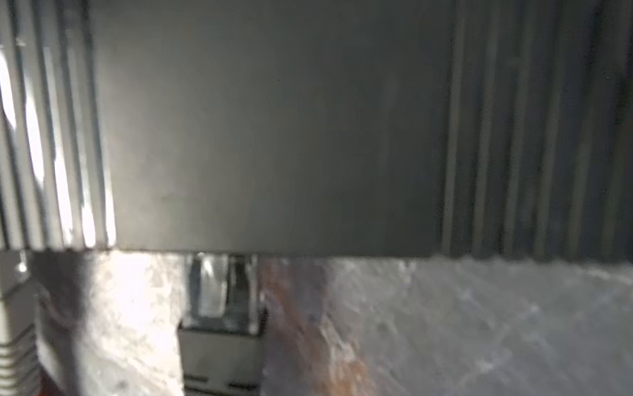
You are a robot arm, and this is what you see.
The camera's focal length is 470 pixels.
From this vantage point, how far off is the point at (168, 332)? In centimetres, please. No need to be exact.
around 9 centimetres
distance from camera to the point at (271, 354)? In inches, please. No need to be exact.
around 4 inches
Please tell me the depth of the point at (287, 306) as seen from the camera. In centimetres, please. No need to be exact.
around 9 centimetres
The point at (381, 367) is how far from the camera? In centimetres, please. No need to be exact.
around 9 centimetres
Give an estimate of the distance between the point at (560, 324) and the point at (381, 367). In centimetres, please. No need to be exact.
around 3 centimetres
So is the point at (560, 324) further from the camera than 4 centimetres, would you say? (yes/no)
yes
